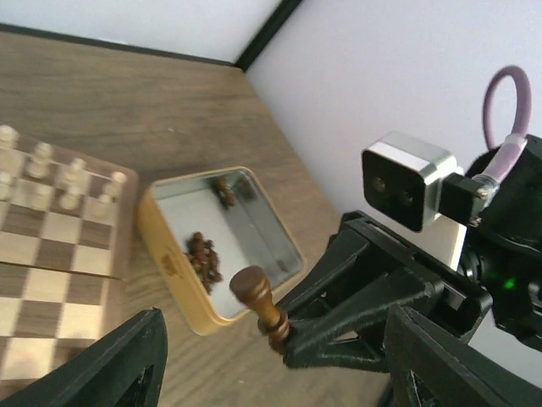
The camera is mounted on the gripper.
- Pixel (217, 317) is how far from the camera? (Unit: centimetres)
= 35.3
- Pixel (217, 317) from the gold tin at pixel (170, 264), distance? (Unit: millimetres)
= 81
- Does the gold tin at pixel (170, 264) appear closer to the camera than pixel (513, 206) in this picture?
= no
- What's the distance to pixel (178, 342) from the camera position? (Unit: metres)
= 0.364
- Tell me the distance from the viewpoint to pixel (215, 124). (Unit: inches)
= 24.2
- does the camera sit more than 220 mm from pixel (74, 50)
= yes
